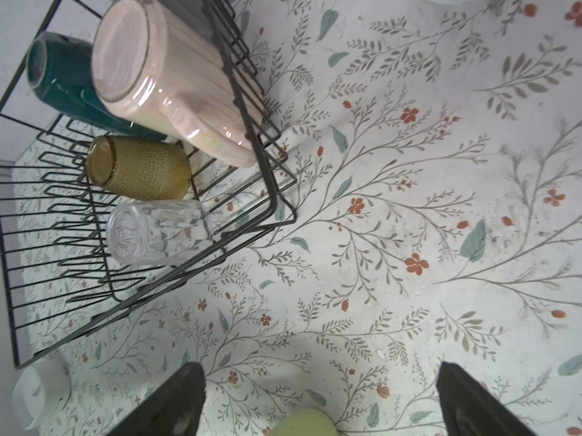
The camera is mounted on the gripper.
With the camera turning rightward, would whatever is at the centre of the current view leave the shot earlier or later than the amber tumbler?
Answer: Later.
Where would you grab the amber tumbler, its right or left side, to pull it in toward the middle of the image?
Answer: Right.
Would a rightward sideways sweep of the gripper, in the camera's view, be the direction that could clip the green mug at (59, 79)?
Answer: No.
